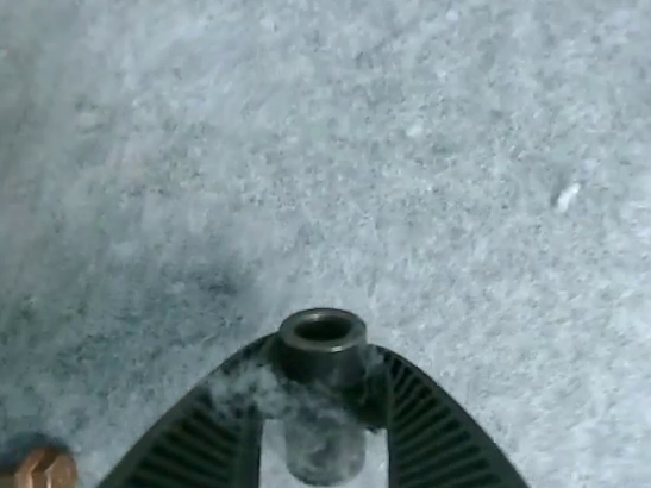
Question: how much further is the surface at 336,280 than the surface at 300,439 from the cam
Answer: 6.4 cm.

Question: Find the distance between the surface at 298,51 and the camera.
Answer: 17.1 cm.

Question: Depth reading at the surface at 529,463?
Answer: 17.1 cm.

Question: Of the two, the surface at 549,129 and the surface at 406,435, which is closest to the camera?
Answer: The surface at 406,435.

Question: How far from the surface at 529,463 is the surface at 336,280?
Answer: 8.7 cm.

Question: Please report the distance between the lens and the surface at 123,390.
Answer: 18.0 cm.

